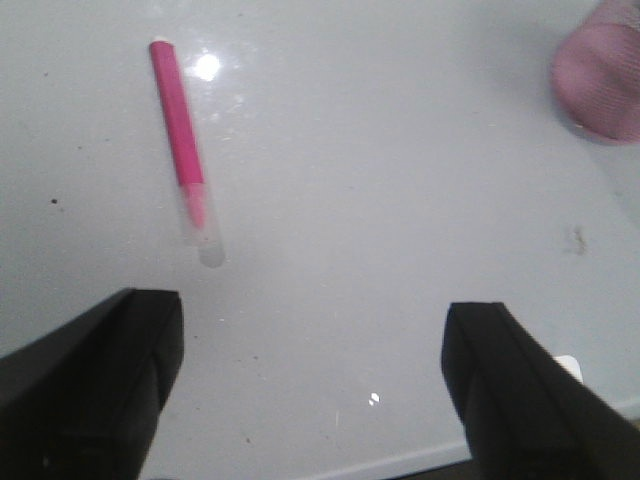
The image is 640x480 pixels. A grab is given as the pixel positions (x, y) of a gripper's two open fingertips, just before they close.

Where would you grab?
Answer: [[149, 127], [209, 113]]

